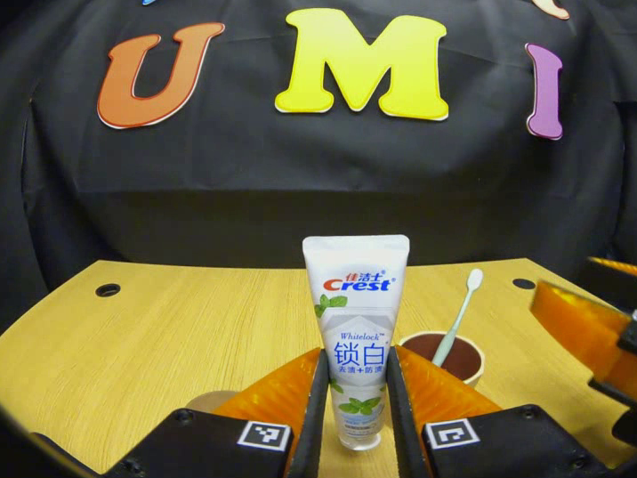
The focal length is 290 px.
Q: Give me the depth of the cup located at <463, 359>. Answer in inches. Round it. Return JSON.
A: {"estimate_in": 7}
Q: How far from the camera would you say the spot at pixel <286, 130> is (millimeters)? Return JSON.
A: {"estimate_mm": 477}
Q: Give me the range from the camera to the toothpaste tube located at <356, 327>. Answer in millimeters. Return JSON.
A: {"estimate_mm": 112}
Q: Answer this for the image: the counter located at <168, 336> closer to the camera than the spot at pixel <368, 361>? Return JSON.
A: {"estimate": false}
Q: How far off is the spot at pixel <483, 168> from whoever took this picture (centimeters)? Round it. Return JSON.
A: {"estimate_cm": 50}
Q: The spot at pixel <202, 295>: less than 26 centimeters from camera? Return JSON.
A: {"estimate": false}
